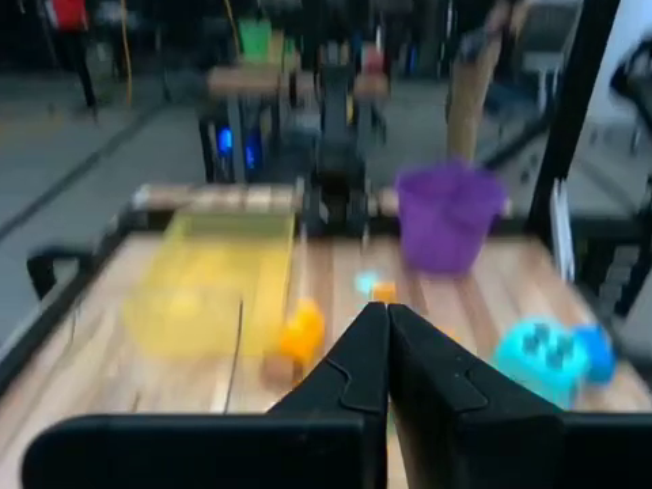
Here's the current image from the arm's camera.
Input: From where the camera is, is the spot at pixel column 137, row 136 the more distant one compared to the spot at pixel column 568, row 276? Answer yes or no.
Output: yes
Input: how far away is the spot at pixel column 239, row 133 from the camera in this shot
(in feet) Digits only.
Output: 7.1
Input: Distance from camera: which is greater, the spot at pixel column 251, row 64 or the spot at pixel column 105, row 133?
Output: spot at pixel column 105, row 133
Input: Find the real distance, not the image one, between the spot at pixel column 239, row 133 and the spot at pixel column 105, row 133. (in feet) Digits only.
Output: 7.5
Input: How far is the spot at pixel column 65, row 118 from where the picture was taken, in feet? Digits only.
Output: 13.7
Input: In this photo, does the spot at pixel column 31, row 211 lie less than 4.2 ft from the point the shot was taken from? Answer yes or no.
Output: no
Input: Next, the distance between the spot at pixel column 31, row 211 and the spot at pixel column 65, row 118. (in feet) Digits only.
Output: 6.3
